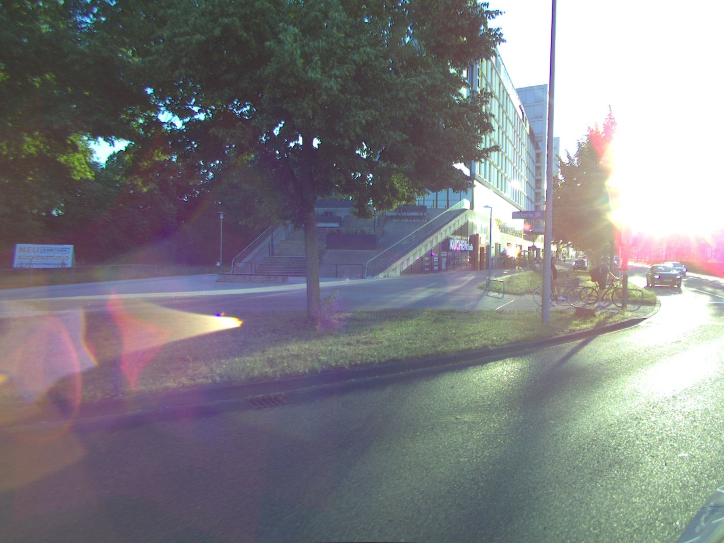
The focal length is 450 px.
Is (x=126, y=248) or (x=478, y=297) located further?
(x=126, y=248)

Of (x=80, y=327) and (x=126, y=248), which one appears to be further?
(x=126, y=248)

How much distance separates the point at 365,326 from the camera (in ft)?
33.5

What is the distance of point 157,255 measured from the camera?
44463 millimetres

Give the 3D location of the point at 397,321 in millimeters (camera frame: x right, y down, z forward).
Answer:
(872, 1186, 11053)

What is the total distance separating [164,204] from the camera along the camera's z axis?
4364cm

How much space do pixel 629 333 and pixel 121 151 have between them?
12.4 metres

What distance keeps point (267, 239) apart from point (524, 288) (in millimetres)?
23430

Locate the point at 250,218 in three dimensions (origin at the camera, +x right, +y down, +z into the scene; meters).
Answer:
(-2.45, -1.13, 9.97)

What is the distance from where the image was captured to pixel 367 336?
8754 mm

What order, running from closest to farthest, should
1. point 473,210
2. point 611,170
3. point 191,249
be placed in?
point 611,170 < point 473,210 < point 191,249

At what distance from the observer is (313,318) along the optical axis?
10.8 m

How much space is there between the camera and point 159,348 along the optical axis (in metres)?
7.76

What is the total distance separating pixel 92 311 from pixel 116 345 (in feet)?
15.8

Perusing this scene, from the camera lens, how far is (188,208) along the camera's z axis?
5215 cm

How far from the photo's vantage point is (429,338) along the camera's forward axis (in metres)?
8.32

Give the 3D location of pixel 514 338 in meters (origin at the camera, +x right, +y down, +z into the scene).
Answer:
(2.87, 1.21, 8.40)

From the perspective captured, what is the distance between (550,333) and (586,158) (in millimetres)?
24680

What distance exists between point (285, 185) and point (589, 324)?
7.86 meters

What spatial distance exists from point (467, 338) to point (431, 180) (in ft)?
15.1

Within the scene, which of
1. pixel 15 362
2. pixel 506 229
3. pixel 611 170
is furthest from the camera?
pixel 506 229

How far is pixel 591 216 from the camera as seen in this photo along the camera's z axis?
29.4 metres

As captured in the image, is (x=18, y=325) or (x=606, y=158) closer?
(x=18, y=325)
